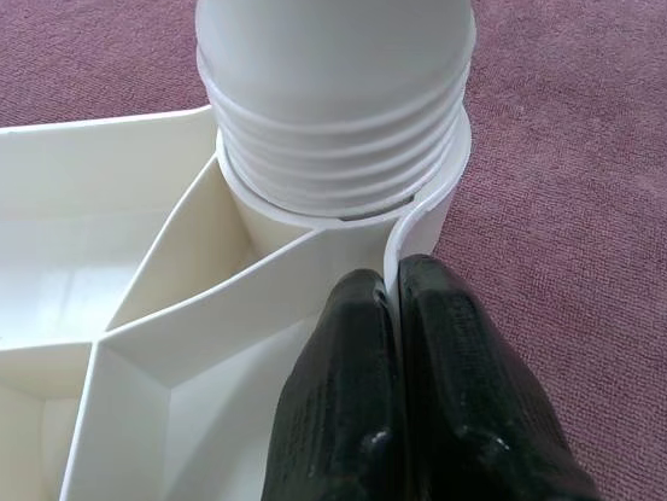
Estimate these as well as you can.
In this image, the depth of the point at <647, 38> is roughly 19 cm.
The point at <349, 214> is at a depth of 10 cm.
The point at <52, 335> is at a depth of 16 cm.
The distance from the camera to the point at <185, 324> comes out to 13 cm.
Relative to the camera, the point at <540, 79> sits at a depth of 19 cm.
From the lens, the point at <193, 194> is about 14 cm away.
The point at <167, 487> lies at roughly 14 cm from the camera.
